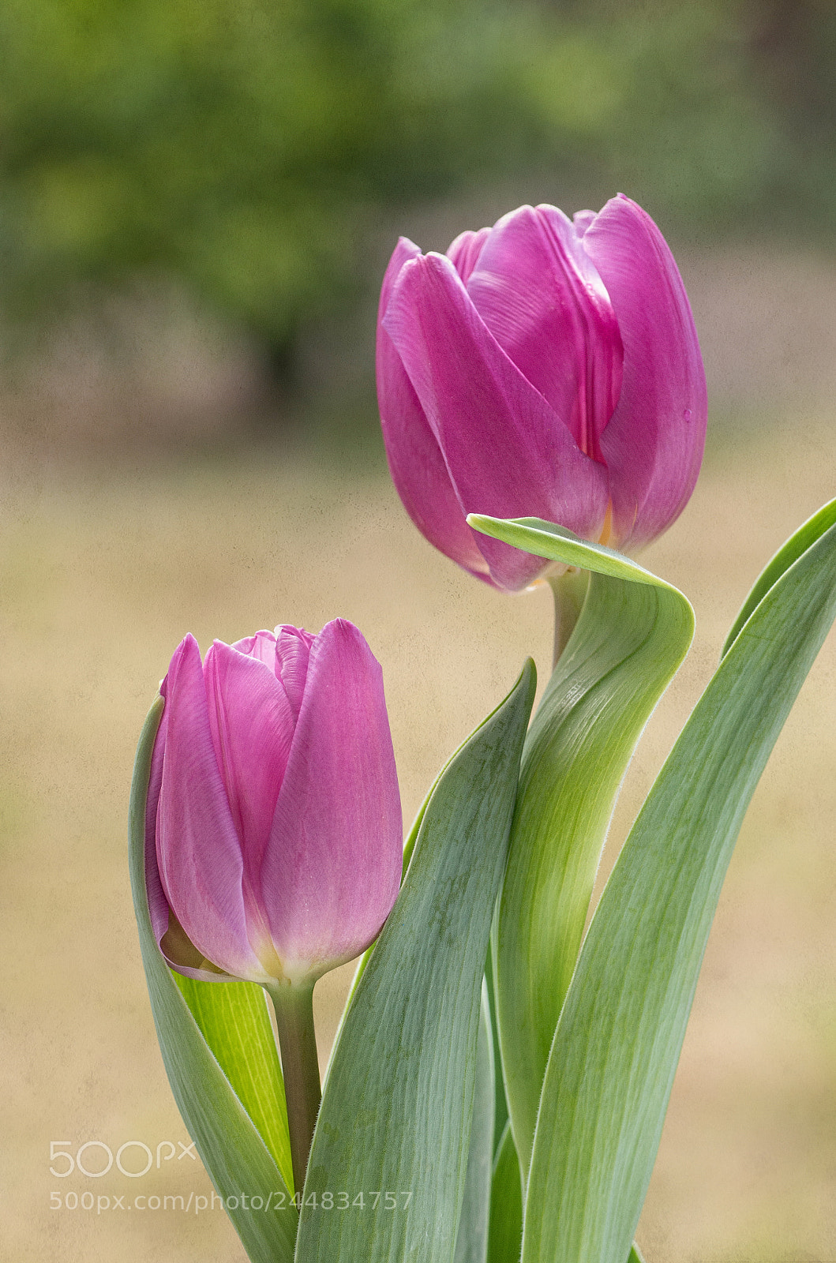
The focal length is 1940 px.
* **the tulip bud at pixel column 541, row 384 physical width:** 5.5 cm
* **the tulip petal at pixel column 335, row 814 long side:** 5.5 cm
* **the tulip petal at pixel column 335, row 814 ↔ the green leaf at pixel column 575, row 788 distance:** 4.6 cm
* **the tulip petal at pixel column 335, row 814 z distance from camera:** 30.0 cm
